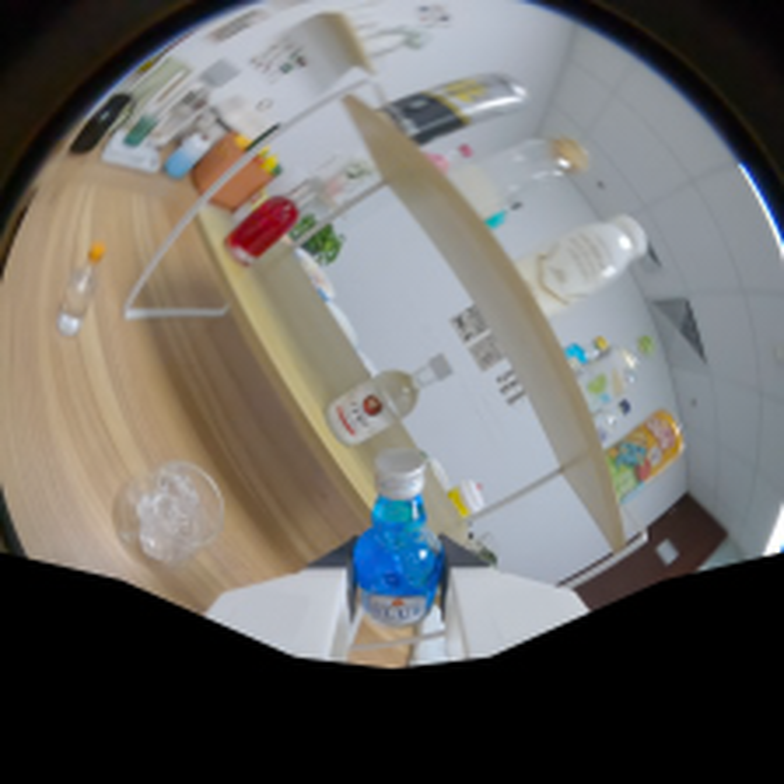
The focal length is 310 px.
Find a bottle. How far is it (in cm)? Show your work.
Pixel: (376, 404)
Endpoints: (332, 429), (448, 364)
Apparent span = √((448 - 332)² + (429 - 364)²) = 133 px
Physical span ≈ 9.8 cm
Distance = focal length × physical span / apparent span = 310 × 9.8 / 133 = 22.8 cm
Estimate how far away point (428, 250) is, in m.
1.884
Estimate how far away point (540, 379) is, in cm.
23.1
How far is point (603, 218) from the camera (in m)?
1.555
